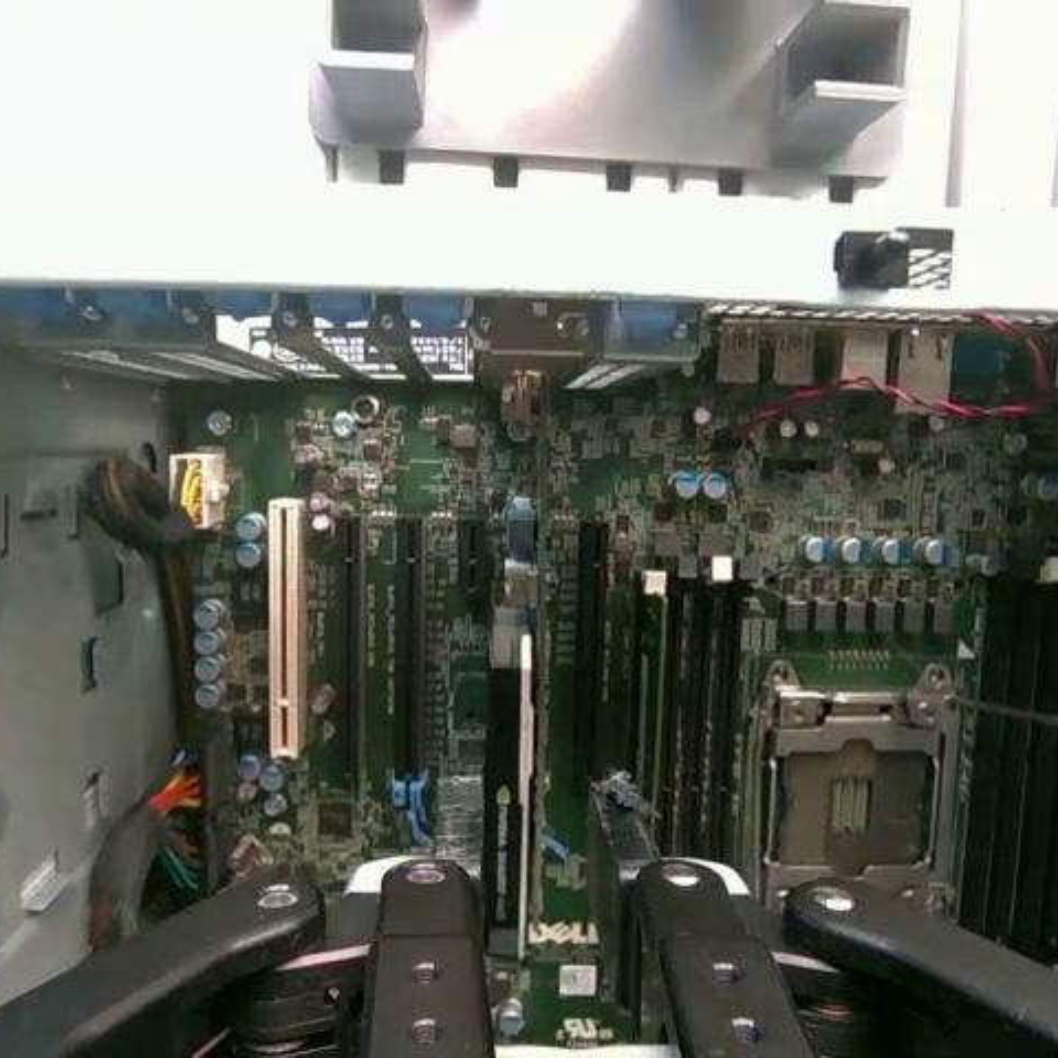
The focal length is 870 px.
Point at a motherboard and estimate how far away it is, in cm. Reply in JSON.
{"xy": [384, 600], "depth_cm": 29.6}
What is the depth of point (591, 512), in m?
0.29
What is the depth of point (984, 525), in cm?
29.9
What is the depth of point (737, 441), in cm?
28.3
